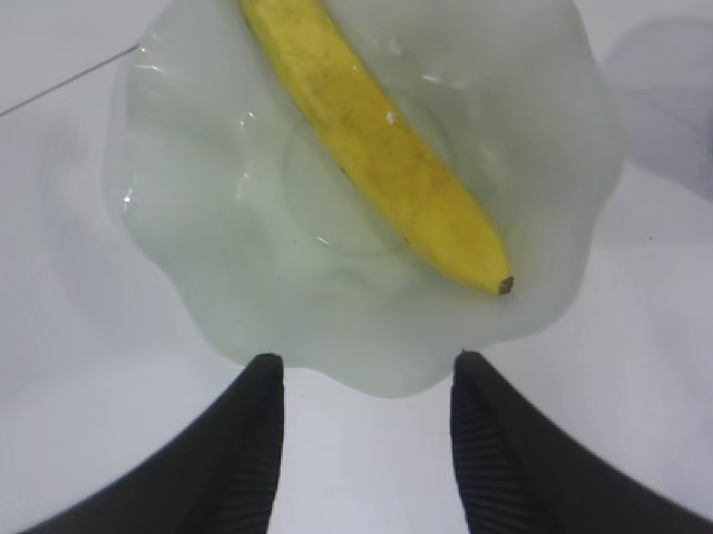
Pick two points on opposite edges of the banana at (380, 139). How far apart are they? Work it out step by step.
True size: about 3.7 cm
Endpoints: (343, 169), (404, 121)
Size in the image = sqrt((404 - 343)^2 + (169 - 121)^2) = 78 px
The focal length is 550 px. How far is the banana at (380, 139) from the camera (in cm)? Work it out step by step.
Distance = focal length * true size / size in the image = 550 * 3.7 / 78 = 26.1 cm
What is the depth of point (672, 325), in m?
0.274
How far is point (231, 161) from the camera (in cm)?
28.8
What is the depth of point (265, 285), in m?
0.275
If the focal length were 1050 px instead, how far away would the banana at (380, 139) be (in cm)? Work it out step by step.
Distance = focal length * true size / size in the image = 1050 * 3.7 / 78 = 49.8 cm
